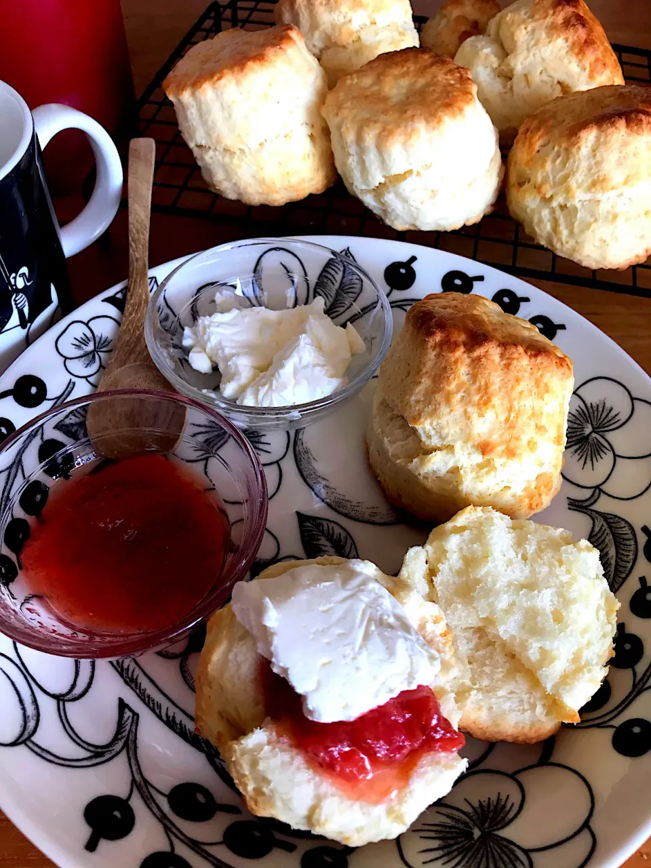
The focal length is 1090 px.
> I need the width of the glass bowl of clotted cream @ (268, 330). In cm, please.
~8.1 cm.
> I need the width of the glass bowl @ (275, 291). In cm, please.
~8.5 cm.
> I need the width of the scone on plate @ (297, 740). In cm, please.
~6.2 cm.
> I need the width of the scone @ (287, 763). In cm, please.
~6.4 cm.
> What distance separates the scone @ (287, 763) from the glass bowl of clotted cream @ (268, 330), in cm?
~14.9 cm.
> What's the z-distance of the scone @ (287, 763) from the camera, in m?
~0.258 m.
